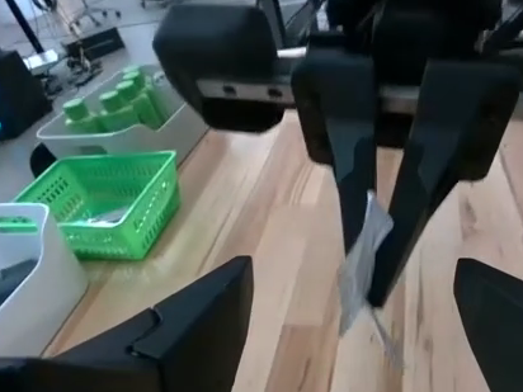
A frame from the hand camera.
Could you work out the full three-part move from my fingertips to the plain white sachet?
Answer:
1 millimetre to the right, 3 millimetres up and 8 millimetres forward.
